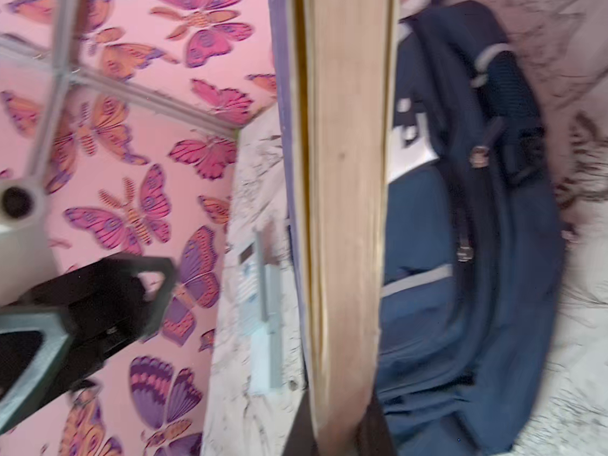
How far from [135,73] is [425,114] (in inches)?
28.06

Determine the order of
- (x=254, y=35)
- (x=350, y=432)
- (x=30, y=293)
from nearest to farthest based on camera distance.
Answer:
(x=350, y=432)
(x=30, y=293)
(x=254, y=35)

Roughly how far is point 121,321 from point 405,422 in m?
0.24

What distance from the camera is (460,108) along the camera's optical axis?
32.7 cm

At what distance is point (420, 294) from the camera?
298 millimetres

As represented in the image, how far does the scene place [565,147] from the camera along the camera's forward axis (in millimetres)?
300

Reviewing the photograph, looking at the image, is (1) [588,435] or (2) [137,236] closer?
(1) [588,435]

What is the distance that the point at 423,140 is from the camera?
1.133 feet

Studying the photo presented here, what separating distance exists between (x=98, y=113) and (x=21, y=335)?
73.4 centimetres

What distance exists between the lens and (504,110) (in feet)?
0.97

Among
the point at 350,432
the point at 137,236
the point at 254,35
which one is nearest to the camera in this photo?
the point at 350,432

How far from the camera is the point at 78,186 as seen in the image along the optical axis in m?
0.81

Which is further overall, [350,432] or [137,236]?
[137,236]

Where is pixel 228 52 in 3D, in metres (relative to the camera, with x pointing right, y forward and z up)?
(-0.146, 0.716, 0.328)

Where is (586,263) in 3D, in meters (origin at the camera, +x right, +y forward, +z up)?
(0.227, 0.276, -0.026)

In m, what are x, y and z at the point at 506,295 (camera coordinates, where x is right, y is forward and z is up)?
(0.152, 0.263, -0.047)

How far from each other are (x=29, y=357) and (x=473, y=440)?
0.32 metres

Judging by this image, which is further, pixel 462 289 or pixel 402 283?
pixel 402 283

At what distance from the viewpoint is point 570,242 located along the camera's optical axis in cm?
28.8

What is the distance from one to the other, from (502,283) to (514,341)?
0.04m

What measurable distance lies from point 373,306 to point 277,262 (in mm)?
626

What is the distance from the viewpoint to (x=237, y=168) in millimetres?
924

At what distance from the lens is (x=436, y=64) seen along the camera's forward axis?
0.36 m
